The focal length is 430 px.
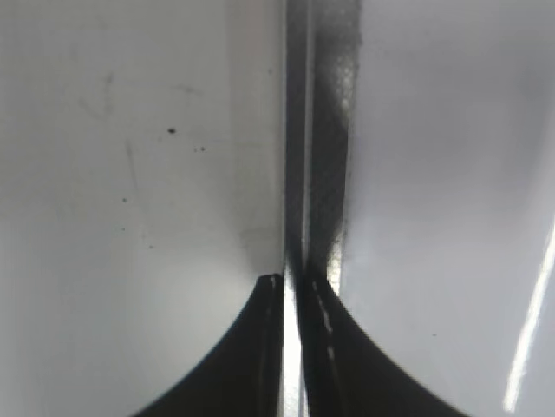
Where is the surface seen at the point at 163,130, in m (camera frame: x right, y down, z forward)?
(-0.029, -0.016, 0.107)

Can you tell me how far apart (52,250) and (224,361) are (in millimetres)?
71

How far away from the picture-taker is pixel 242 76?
0.346 ft

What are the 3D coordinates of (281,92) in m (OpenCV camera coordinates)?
(0.001, -0.025, 0.107)

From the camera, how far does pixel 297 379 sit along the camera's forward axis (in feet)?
0.458

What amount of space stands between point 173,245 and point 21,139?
46 millimetres

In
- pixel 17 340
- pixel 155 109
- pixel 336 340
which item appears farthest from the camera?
pixel 17 340

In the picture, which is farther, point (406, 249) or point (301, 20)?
point (406, 249)

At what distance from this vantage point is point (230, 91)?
10.7cm

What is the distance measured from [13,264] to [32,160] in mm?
34

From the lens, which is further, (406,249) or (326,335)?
(406,249)

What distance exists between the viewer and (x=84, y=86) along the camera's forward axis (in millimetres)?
103

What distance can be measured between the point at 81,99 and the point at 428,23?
0.084m

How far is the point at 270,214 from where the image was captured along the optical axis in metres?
0.120

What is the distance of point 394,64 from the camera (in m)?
0.105

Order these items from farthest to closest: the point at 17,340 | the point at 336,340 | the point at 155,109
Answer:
the point at 17,340
the point at 155,109
the point at 336,340

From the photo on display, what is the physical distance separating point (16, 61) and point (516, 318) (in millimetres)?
157

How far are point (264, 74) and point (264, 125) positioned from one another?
0.013 metres

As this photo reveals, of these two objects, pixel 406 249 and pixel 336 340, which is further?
pixel 406 249

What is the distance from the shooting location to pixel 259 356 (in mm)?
79

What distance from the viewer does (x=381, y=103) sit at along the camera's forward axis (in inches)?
4.27

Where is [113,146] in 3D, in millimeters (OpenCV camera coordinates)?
(-42, -12, 108)

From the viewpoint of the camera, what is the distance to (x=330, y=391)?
0.069 m
